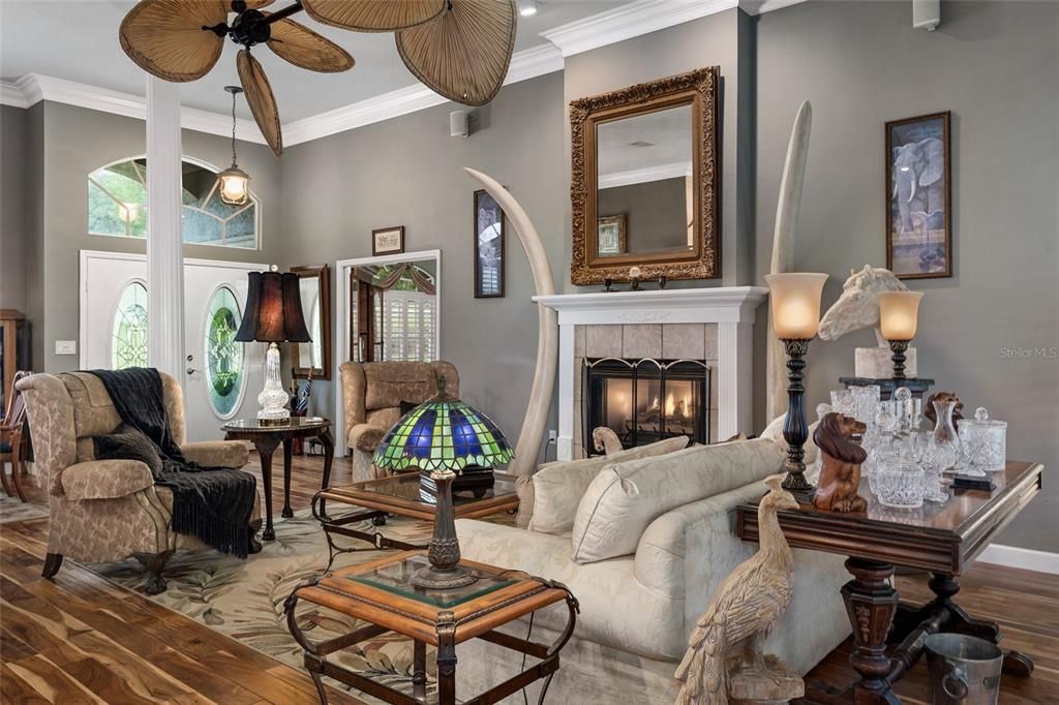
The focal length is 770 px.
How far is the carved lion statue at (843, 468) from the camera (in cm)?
210.2
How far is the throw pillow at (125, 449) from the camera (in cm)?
370.5
